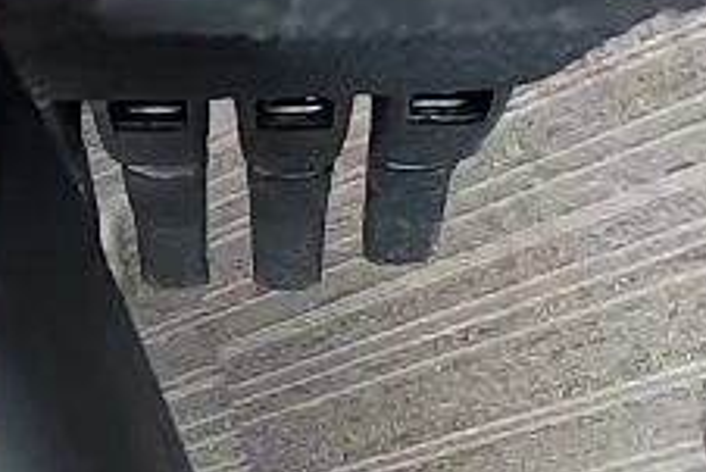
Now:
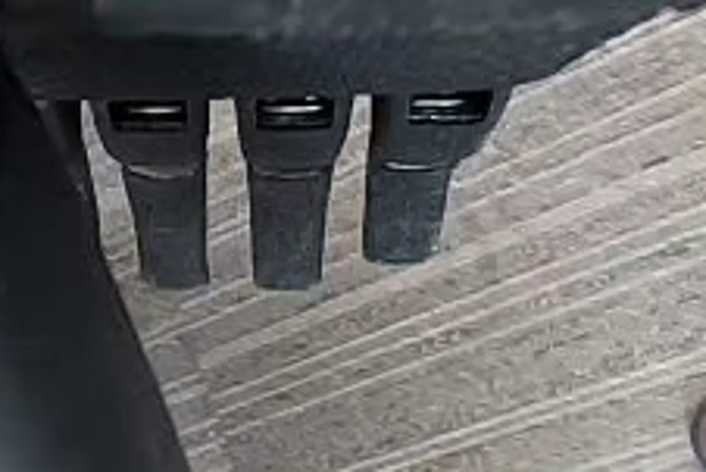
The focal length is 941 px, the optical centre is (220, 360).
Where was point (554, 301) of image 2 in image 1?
[573, 303]
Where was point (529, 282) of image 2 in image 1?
[548, 284]
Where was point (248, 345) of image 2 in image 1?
[268, 337]
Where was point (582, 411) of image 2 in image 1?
[597, 413]
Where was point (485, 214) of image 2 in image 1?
[506, 214]
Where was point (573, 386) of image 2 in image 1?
[588, 388]
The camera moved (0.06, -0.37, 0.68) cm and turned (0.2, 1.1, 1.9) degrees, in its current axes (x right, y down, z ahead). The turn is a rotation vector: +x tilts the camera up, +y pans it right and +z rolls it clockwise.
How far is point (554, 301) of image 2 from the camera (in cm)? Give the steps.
Same point in image 1: (573, 303)
Lens distortion: small
With the camera's turn undone = (573, 303) rotated by (-0.2, -1.1, -1.9) degrees = (550, 295)
Parallax in y = 295 − 301 = -6 px, too small to triangulate
Estimated depth ≈ 58.1 cm
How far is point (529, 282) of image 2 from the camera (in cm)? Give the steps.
Same point in image 1: (548, 284)
Lens distortion: small
With the camera's turn undone = (548, 284) rotated by (-0.2, -1.1, -1.9) degrees = (525, 277)
Parallax in y = 277 − 282 = -5 px, too small to triangulate
Estimated depth ≈ 58.8 cm
